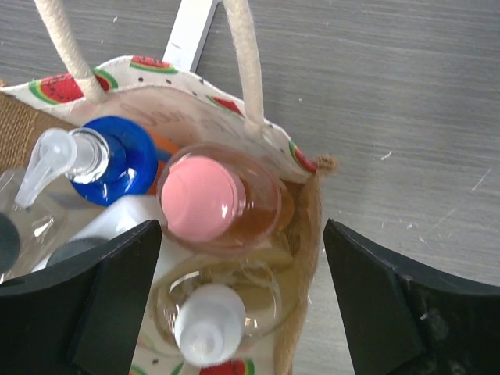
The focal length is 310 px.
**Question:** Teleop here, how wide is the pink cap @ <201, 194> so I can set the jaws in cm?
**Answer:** 2.8 centimetres

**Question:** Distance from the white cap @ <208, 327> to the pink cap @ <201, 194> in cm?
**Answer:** 6.0 centimetres

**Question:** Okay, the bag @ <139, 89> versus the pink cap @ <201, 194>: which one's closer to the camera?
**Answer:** the pink cap

